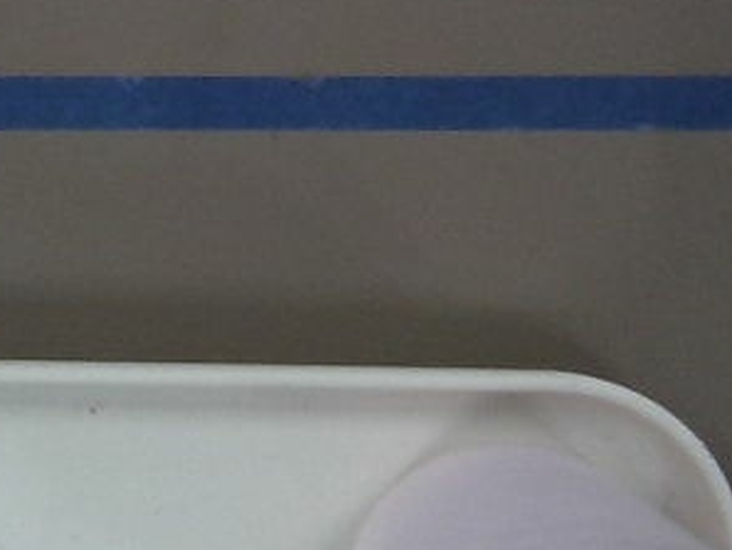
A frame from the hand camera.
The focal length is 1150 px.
depth reading for the spot at (373, 521):
21.5 cm
depth reading for the spot at (595, 405):
21.3 cm
depth reading for the spot at (289, 299):
21.3 cm
depth reading for the spot at (516, 459):
21.3 cm
depth reading for the spot at (213, 154):
20.8 cm
depth reading for the spot at (513, 329):
21.7 cm
the spot at (516, 459) distance from the spot at (577, 257):
3.8 cm
